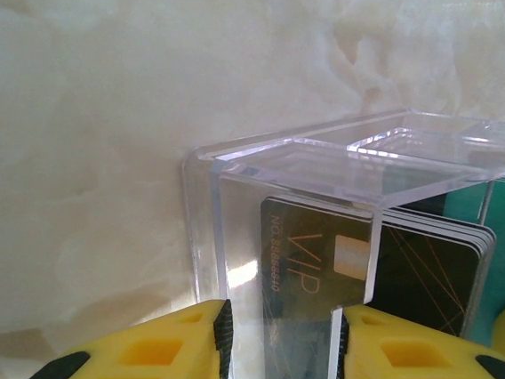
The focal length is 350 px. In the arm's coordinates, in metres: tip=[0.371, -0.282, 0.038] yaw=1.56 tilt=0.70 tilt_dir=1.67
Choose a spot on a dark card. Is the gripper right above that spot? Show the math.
Dark card: at (302, 268)
Spot straight below the gripper: (235, 279)
Offset right in the image ≈ 0.012 m
Offset up in the image ≈ 0.009 m
Image right, in the arm's axes = (cos(yaw), sin(yaw)) = (cos(1.56), sin(1.56)) = (0.011, 1.000)
Image up, in the arm's axes = (-sin(yaw), cos(yaw)) = (-1.000, 0.011)
Move = offset right × image right + offset up × image up = 0.012 × (0.011, 1.000) + 0.009 × (-1.000, 0.011) = (-0.009, 0.012) m
New position = tip + move = (0.371, -0.282) + (-0.009, 0.012) = (0.362, -0.270) m
Distance to move = √((-0.009)² + 0.012²) = 0.015 m
Lined up (within 0.02 m)? 0.015 < 0.02, so yes
